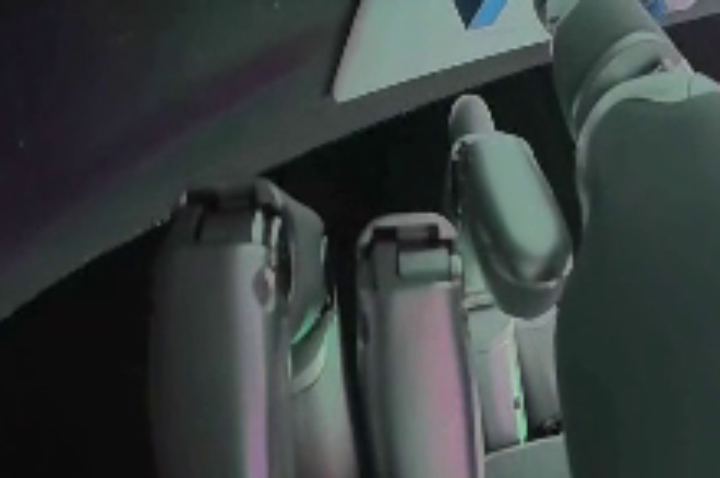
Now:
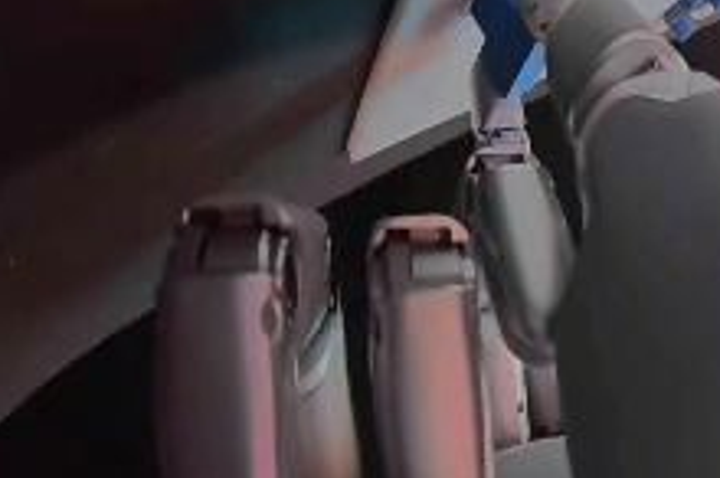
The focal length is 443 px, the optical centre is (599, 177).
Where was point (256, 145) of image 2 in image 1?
[251, 71]
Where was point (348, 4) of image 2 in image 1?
out of view
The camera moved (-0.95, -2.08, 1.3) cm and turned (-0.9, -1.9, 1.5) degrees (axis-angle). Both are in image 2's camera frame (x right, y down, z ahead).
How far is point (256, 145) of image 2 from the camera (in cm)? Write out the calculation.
Same point in image 1: (251, 71)
Lens distortion: too large to triangulate
Depth ≈ 11.8 cm
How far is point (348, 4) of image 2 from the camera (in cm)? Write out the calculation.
Same point in image 1: out of view, so can't triangulate
Depth ≈ 10.0 cm
